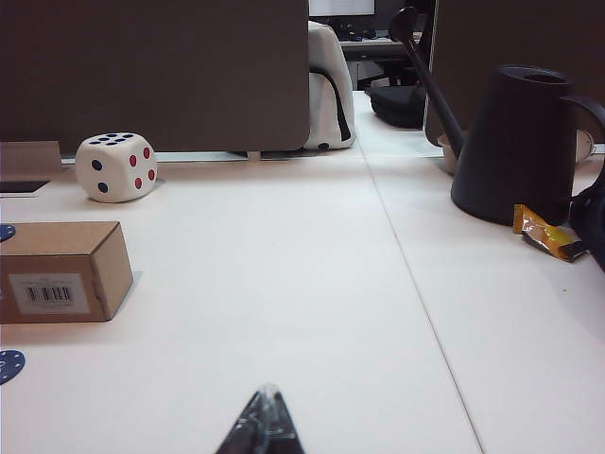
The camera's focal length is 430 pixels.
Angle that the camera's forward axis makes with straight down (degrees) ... 63 deg
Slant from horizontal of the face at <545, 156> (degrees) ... 86 deg
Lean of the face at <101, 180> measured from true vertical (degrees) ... 1 deg
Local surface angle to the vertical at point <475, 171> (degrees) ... 6 deg
